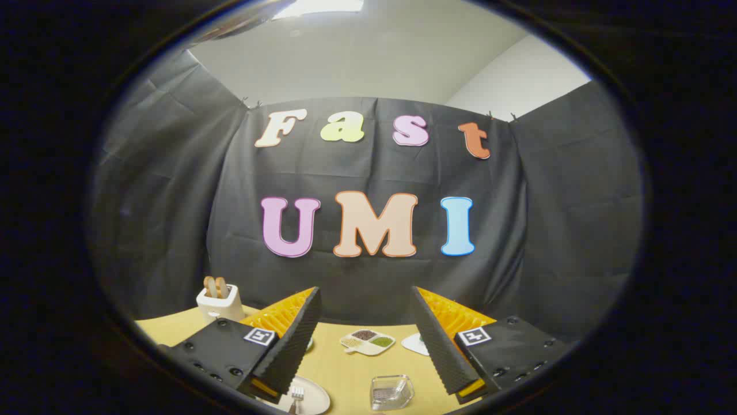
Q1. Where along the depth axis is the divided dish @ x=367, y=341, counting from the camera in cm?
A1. 52.9 cm

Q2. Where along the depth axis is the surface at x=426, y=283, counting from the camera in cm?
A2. 77.3 cm

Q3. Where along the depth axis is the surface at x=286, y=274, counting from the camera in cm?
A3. 76.5 cm

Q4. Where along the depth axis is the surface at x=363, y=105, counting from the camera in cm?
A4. 104.4 cm

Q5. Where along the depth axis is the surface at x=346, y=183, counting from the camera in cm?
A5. 88.5 cm

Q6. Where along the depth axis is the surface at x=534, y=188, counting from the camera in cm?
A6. 74.3 cm

